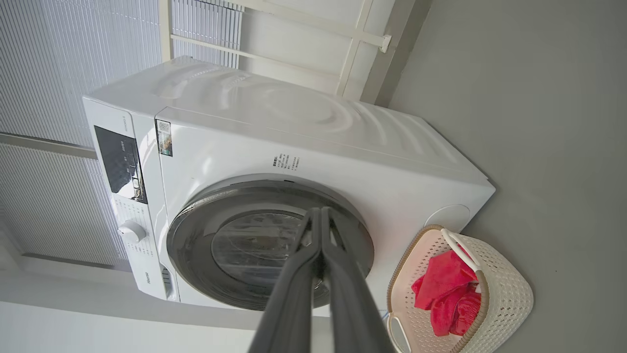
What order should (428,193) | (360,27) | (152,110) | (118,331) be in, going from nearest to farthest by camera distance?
(152,110), (428,193), (360,27), (118,331)

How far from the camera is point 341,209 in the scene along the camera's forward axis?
44.9cm

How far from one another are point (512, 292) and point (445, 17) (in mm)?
881

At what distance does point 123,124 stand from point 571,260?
2.522 feet

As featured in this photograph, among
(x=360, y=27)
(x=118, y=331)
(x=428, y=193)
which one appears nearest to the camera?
(x=428, y=193)

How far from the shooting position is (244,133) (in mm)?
415

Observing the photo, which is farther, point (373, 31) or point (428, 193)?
point (373, 31)

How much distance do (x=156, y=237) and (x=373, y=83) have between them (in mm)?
1041

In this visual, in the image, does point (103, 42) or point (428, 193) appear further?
point (103, 42)

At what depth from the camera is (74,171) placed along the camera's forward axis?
4.646 feet

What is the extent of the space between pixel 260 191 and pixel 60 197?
191.1 centimetres

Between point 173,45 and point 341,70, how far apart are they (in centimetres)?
76.4

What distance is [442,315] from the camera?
47.1 cm

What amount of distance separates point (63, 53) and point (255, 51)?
91.9cm

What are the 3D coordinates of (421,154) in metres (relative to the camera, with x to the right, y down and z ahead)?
(0.238, -0.040, 0.515)

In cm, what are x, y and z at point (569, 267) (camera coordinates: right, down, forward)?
(40.9, 14.9, 35.3)

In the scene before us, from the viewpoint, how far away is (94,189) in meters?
1.497

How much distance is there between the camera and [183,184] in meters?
0.462

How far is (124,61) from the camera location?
1.109m

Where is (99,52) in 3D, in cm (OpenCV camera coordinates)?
(-99.1, -56.5, 108.2)

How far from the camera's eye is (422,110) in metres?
0.848

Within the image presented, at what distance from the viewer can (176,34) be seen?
3.423 feet
